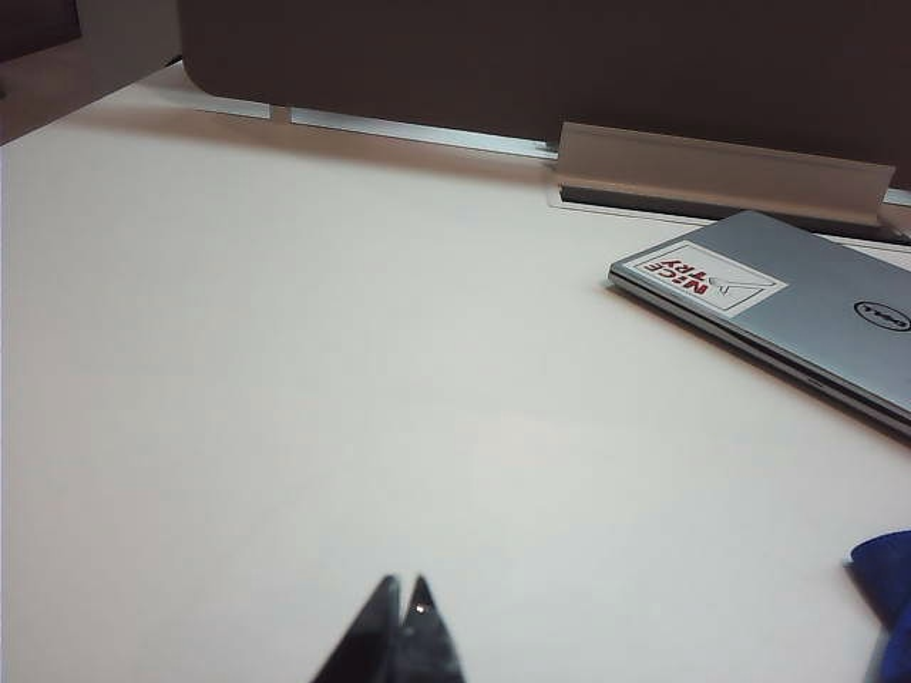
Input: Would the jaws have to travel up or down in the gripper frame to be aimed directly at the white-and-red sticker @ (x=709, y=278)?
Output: down
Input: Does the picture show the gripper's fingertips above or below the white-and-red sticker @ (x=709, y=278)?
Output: below
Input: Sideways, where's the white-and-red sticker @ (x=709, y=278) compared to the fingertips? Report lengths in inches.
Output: right by 7.3 inches
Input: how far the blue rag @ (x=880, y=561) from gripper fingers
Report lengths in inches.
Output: approximately 10.5 inches
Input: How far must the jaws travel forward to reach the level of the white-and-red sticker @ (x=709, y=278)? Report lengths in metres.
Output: approximately 0.385 metres
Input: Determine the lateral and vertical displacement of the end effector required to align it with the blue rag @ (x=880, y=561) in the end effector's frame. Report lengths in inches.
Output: right by 7.3 inches, then down by 5.4 inches
